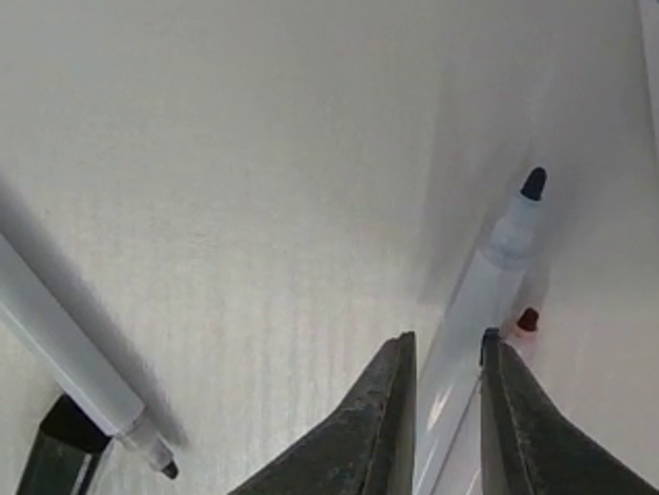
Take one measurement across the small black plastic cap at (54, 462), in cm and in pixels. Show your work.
True size ≈ 1.2 cm
Opposite edges: (32, 452), (92, 479)
Size in the image = √((92 - 32)² + (479 - 452)²) = 66 px
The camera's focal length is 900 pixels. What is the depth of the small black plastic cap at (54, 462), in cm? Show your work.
Distance from the camera = focal length · true size / size in the image = 900 · 1.2 / 66 = 16.4 cm
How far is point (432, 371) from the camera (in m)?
0.165
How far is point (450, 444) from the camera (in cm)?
17.1
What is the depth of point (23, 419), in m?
0.178
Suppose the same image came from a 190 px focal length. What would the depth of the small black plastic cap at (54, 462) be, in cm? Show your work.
Distance from the camera = focal length · true size / size in the image = 190 · 1.2 / 66 = 3.5 cm
